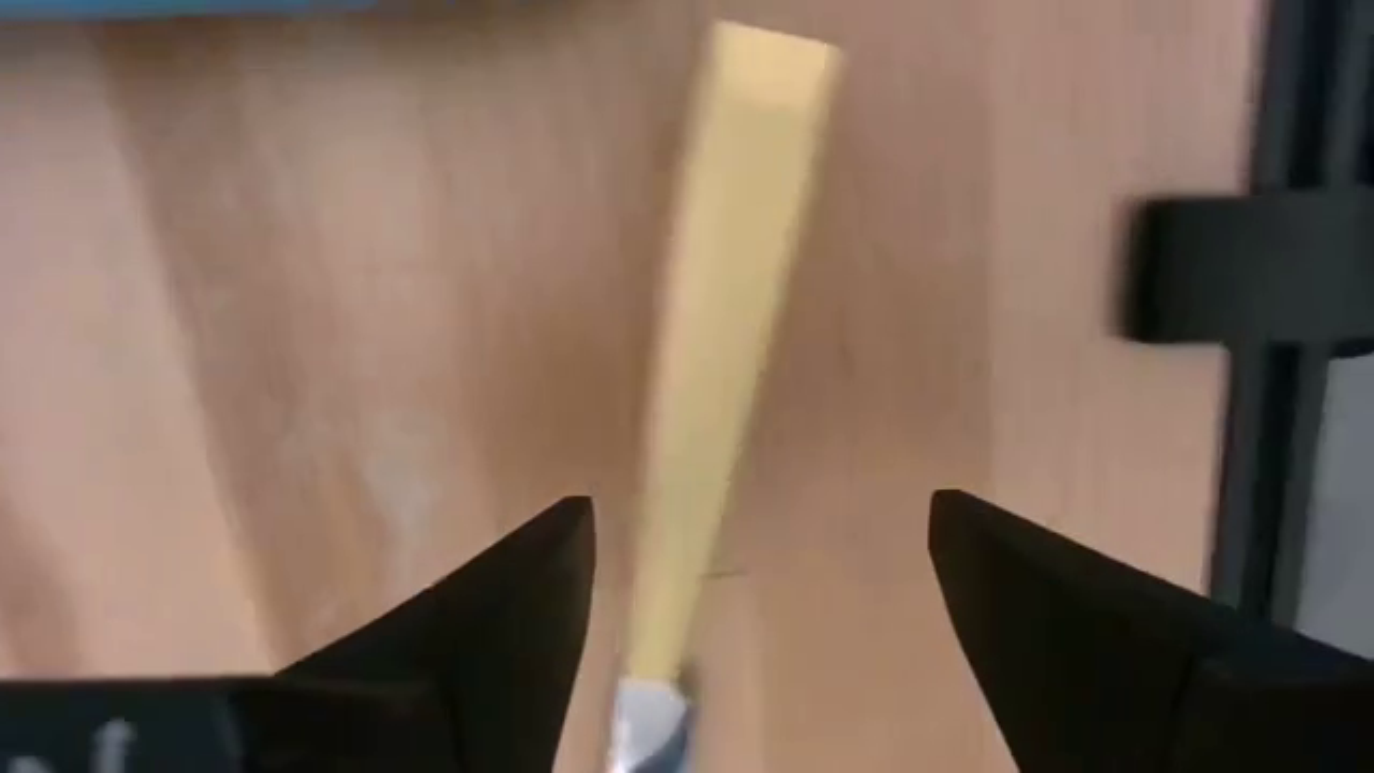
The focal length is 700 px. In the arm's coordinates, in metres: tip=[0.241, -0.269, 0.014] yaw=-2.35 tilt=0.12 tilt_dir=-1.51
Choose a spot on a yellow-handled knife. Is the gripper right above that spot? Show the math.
Yellow-handled knife: at (709, 366)
Spot straight below the gripper: (740, 473)
Offset right in the image ≈ -0.006 m
Offset up in the image ≈ 0.021 m
Image right, in the arm's axes = (cos(yaw), sin(yaw)) = (cos(-2.35), sin(-2.35)) = (-0.703, -0.711)
Image up, in the arm's axes = (-sin(yaw), cos(yaw)) = (0.711, -0.703)
Move = offset right * image right + offset up * image up = -0.006 * (-0.703, -0.711) + 0.021 * (0.711, -0.703) = (0.019, -0.010) m
Goal = tip + move = (0.241, -0.269) + (0.019, -0.010) = (0.260, -0.279) m
Distance to move = sqrt(0.019^2 + (-0.010)^2) = 0.021 m
Lined up (within 0.02 m)? 0.021 >= 0.02, so no
